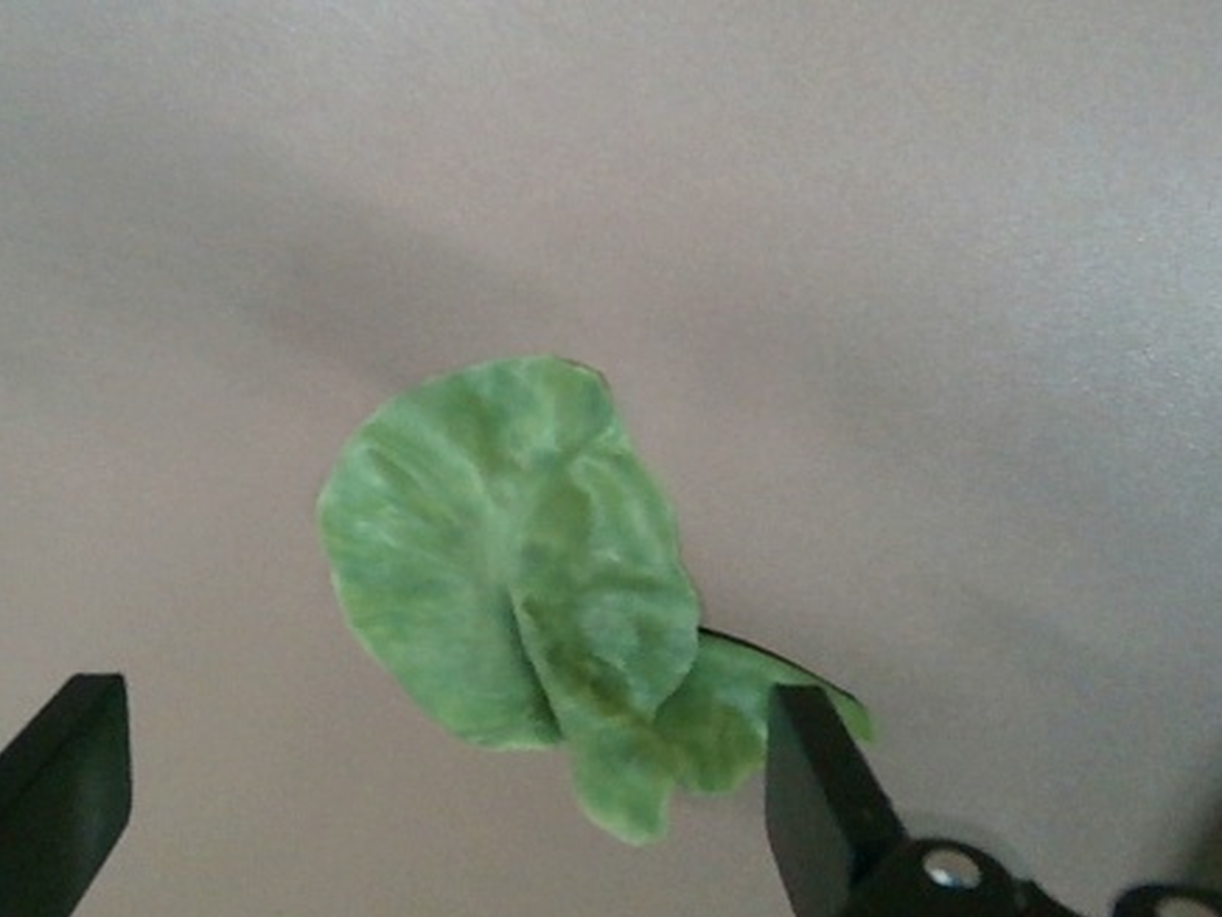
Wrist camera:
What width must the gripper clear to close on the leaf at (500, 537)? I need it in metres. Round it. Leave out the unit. 0.09
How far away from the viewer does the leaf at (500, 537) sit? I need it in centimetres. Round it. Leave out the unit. 26
